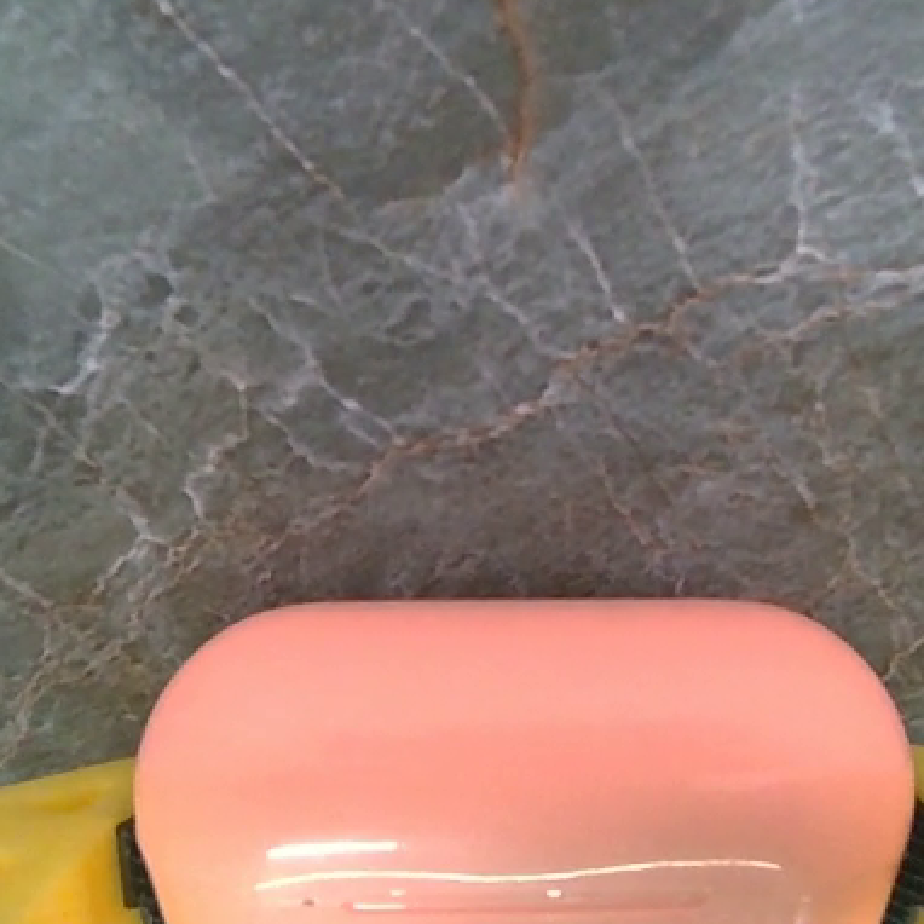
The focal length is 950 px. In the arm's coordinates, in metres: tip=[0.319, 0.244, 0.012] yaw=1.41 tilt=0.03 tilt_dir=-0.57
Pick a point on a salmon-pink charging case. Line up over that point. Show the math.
Salmon-pink charging case: pixel (596, 806)
Going straight down, the gripper lands at: (531, 785)
Offset right in the image ~ 0.004 m
Offset up in the image ~ 0.018 m (measured parallel to the ground, though from here the point appears below the landing spot)
Image right, in the arm's axes = (cos(yaw), sin(yaw)) = (cos(1.41), sin(1.41)) = (0.160, 0.987)
Image up, in the arm's axes = (-sin(yaw), cos(yaw)) = (-0.987, 0.160)
Move = offset right * image right + offset up * image up = 0.004 * (0.160, 0.987) + 0.018 * (-0.987, 0.160) = (-0.017, 0.007) m
New position = tip + move = (0.319, 0.244) + (-0.017, 0.007) = (0.302, 0.251) m
Length of the move = sqrt((-0.017)**2 + 0.007**2) = 0.018 m
Lined up already (within 0.02 m)? 0.018 < 0.02, so yes
